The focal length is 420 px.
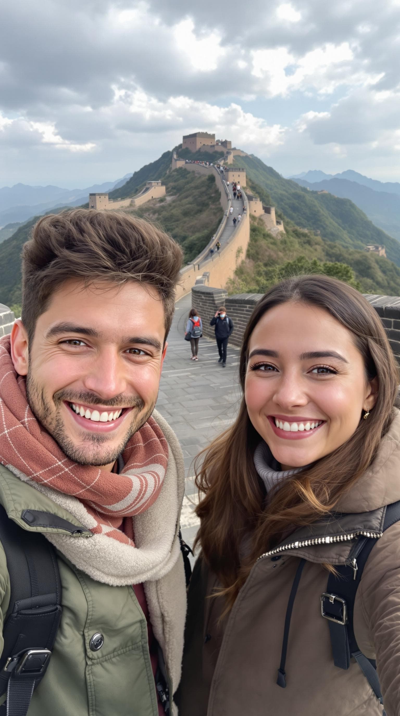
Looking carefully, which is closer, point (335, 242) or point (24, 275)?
point (24, 275)

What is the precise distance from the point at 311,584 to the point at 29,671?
2.19 ft

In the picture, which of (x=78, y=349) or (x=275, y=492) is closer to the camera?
(x=78, y=349)

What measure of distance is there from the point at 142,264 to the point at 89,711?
3.78 ft

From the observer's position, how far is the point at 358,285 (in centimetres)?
2236

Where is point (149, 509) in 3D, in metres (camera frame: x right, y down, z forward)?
(-0.16, 0.47, 1.31)

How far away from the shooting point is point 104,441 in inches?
45.1

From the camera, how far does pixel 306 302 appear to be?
128 cm

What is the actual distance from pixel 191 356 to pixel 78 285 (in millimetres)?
7485

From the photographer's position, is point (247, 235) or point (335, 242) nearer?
point (247, 235)

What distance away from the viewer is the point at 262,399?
1.29 meters

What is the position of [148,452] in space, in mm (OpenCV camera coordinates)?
(-177, 326, 1440)

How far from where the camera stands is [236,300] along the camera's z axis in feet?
30.5

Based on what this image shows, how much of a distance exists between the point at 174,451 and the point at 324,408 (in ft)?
1.94

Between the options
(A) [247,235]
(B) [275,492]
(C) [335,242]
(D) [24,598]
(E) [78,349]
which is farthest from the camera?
(C) [335,242]

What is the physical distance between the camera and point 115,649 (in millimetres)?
1055

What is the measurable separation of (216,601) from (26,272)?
4.12 feet

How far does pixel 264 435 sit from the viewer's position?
1333 millimetres

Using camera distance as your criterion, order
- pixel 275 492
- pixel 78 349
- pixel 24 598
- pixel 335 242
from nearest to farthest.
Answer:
pixel 24 598 < pixel 78 349 < pixel 275 492 < pixel 335 242

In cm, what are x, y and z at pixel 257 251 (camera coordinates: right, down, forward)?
(463, -860, 3369)

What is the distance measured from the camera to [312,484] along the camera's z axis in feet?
3.91

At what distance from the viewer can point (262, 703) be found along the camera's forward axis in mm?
1130

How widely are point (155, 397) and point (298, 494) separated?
51cm
